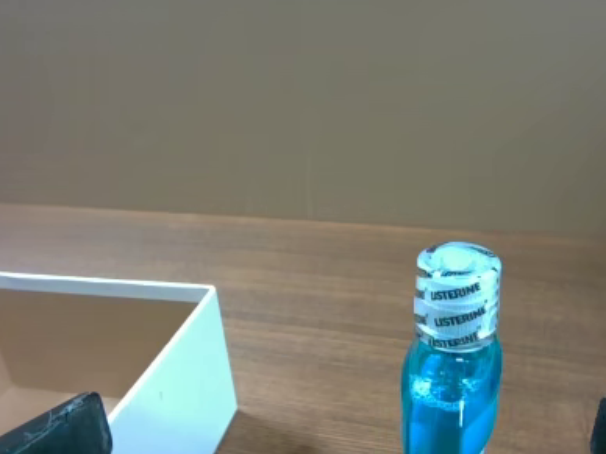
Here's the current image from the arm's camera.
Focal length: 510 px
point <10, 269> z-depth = 0.611 m
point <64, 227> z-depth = 0.712 m
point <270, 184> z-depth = 0.660 m
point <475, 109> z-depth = 0.538 m
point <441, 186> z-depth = 0.588 m
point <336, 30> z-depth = 0.550 m
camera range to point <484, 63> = 0.515 m
